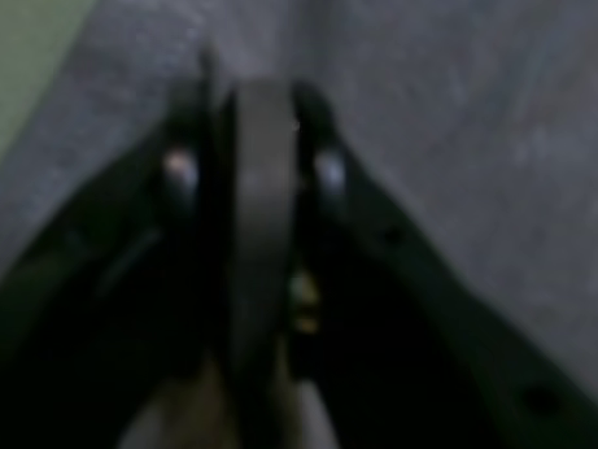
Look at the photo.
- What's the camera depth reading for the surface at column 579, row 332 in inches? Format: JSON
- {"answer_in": 4.9}
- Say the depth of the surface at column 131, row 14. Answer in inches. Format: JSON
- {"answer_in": 4.5}
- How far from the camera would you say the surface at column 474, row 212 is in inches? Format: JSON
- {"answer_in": 4.8}
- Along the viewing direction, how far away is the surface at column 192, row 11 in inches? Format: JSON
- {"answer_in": 4.5}
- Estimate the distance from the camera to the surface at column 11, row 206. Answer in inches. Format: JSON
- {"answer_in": 4.5}
